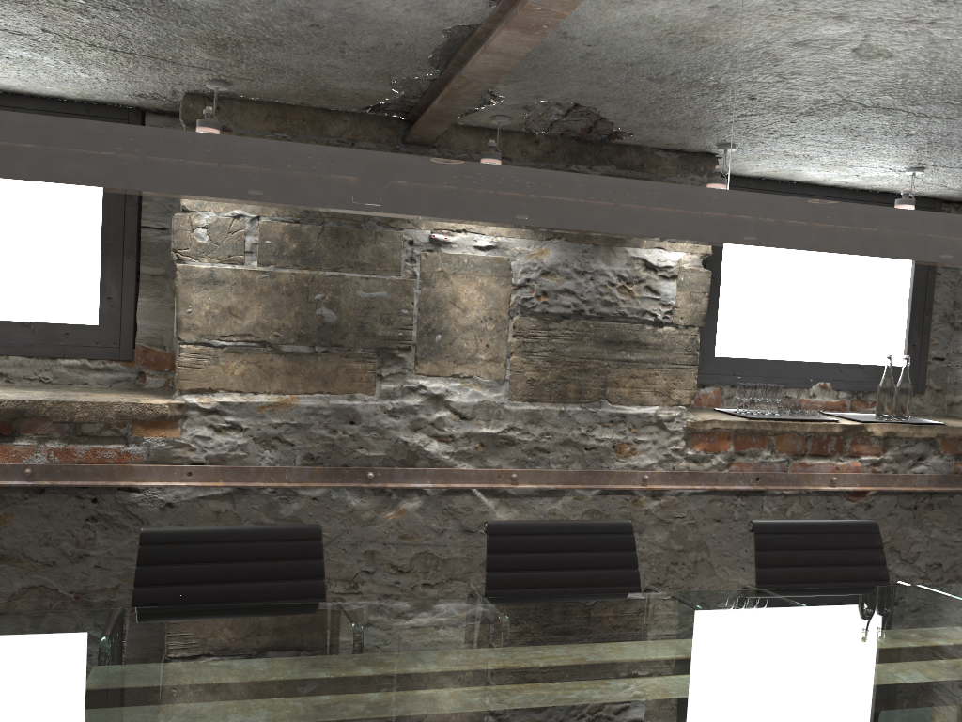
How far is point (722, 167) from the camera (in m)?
3.183
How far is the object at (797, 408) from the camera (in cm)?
373.6
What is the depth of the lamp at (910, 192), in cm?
344.3
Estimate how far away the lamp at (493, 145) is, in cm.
299.0
